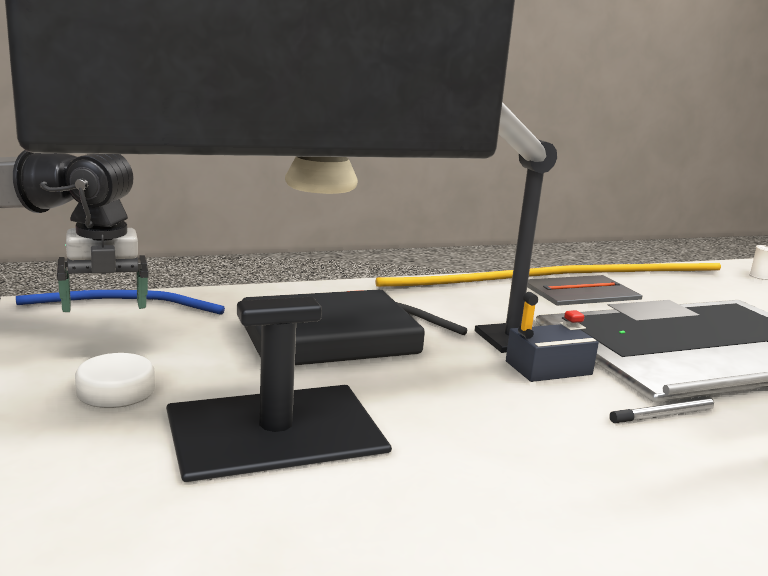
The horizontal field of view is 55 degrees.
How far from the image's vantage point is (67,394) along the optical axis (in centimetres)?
101.3

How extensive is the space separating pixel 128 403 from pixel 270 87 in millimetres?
476

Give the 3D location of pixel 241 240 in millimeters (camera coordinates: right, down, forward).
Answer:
(-808, -269, 4172)

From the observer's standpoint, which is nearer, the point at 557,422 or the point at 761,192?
the point at 557,422

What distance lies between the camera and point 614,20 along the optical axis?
4569 millimetres

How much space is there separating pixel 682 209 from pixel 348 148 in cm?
495.1

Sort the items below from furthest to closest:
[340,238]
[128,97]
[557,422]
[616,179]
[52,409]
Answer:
[616,179]
[340,238]
[557,422]
[52,409]
[128,97]

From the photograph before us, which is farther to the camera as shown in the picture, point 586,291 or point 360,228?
point 360,228

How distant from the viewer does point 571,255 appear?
4.70 m

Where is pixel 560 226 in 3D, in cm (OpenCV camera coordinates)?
(118.6, -41.3, 494.1)

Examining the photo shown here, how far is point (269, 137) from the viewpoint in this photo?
2.679 ft

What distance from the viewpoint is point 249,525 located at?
2.555 feet

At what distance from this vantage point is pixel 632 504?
867 millimetres

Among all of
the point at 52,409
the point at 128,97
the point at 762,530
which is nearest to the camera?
the point at 128,97

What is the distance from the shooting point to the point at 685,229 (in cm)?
535.4

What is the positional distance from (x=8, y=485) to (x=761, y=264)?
5.535ft

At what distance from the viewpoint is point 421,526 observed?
799mm

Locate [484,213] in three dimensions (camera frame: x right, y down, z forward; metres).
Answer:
(0.641, -0.475, 4.693)

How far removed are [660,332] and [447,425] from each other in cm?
55.8

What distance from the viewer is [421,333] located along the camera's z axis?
121.1cm

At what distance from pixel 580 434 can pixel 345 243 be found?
3465mm

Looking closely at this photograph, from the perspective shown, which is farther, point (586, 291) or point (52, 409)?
point (586, 291)

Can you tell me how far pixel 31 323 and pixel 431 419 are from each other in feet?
2.29
